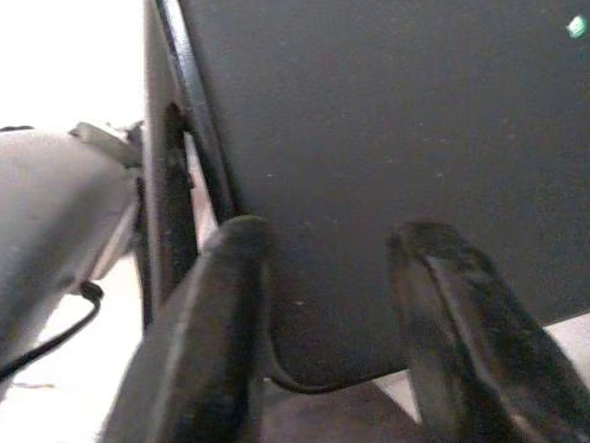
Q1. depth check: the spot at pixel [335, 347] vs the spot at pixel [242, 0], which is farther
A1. The spot at pixel [335, 347].

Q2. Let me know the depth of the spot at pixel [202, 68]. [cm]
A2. 22.7 cm.

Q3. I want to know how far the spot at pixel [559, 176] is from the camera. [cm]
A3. 26.3 cm.

